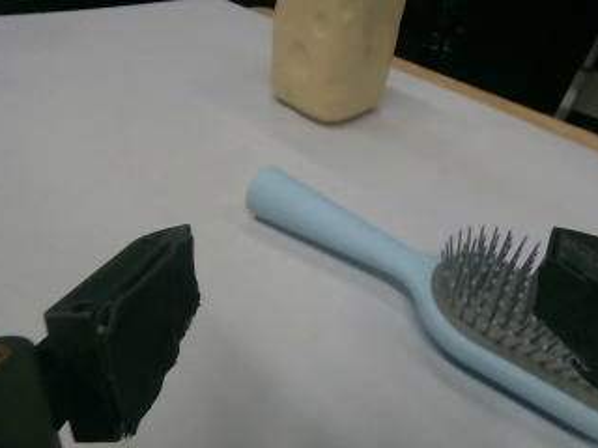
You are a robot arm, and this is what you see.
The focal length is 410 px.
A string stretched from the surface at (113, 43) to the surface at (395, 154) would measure 32.5 cm.
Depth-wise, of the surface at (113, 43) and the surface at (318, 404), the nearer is the surface at (318, 404).
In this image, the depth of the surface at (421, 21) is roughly 176.2 cm.
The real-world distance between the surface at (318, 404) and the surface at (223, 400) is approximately 3.8 cm.
